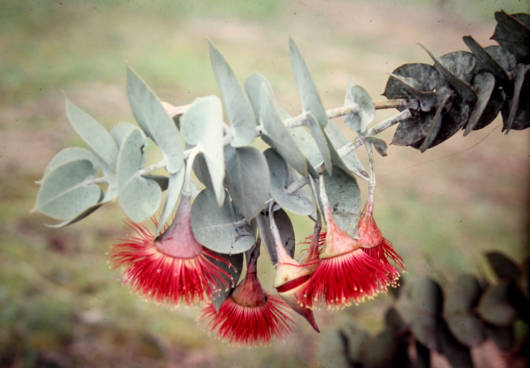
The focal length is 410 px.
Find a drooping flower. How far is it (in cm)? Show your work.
Pixel: (345, 269)
Edges: (320, 178), (358, 302)
Apparent span = sqrt((358 - 320)**2 + (302 - 178)**2) = 130 px
Actual span ~ 6.5 cm
Depth = focal length * actual span / apparent span = 410 * 6.5 / 130 = 20.5 cm
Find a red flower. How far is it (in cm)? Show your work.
Pixel: (170, 262)
Edges: (113, 245), (227, 281)
Apparent span = sqrt((227 - 113)**2 + (281 - 245)**2) = 120 px
Actual span ~ 5.8 cm
Depth = focal length * actual span / apparent span = 410 * 5.8 / 120 = 19.8 cm
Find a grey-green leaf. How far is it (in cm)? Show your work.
Pixel: (207, 138)
Edges: (198, 98), (222, 203)
Apparent span = sqrt((222 - 198)**2 + (203 - 98)**2) = 108 px
Actual span ~ 4.7 cm
Depth = focal length * actual span / apparent span = 410 * 4.7 / 108 = 17.8 cm
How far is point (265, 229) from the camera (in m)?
0.22
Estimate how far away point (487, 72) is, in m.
0.23
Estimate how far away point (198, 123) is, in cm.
18.5
